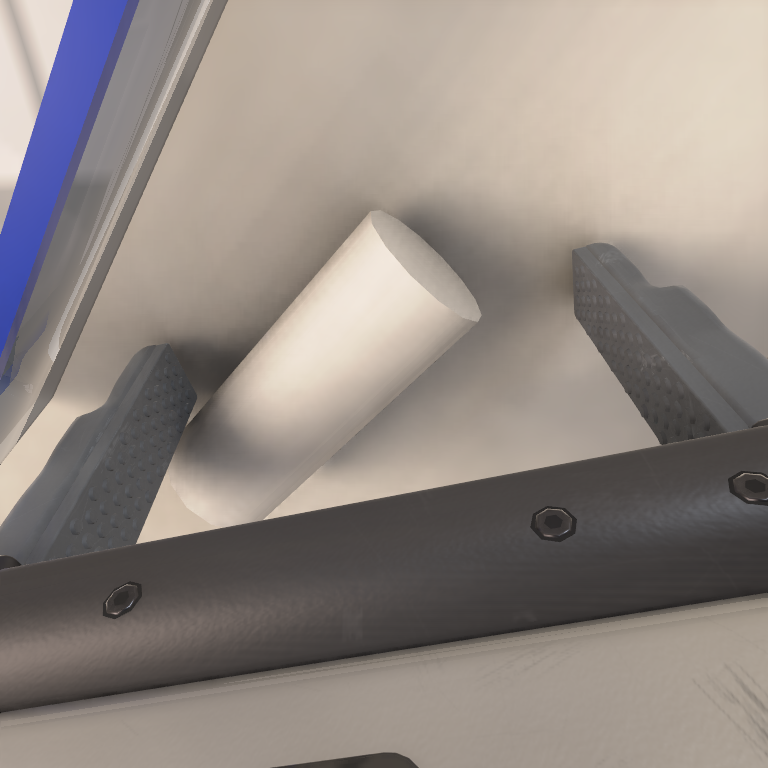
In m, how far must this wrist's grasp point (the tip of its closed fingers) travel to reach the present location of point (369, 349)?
0.032

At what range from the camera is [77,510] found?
103 mm

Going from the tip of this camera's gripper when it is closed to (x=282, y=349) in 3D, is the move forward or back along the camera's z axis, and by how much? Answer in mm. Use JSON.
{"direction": "back", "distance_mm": 22}

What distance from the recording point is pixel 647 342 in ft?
0.337

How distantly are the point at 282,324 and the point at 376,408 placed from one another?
31mm

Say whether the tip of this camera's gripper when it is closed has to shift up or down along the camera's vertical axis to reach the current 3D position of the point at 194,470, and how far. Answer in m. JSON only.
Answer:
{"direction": "down", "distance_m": 0.039}

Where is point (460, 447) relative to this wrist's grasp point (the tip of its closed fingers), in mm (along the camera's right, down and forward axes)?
(30, 37, 34)

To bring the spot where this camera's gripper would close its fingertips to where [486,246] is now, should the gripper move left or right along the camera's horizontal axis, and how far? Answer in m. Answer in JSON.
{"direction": "right", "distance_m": 0.031}

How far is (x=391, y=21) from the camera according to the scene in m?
0.116

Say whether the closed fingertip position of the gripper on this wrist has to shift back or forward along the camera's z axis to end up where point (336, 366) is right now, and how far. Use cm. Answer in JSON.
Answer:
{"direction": "back", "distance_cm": 2.8}

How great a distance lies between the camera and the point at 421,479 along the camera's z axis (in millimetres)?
194

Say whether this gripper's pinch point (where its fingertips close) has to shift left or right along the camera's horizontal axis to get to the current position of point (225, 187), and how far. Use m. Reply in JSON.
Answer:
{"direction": "left", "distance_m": 0.035}

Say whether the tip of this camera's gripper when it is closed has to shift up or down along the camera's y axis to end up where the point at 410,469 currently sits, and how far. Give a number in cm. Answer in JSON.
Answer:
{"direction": "down", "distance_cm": 4.6}

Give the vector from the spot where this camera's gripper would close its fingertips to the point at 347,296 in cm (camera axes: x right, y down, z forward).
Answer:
(-0.4, -0.3, -3.3)

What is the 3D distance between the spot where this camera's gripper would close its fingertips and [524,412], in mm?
61

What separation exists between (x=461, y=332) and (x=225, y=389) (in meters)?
0.064

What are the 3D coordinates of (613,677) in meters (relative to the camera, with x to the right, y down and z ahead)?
(0.019, 0.024, 0.045)

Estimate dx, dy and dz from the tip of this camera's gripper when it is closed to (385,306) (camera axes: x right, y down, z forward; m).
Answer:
(0.004, -0.001, -0.036)

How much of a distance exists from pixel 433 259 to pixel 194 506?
9.2 cm

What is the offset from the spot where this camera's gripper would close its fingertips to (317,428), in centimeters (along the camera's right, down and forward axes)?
(-1.3, 2.6, -1.9)
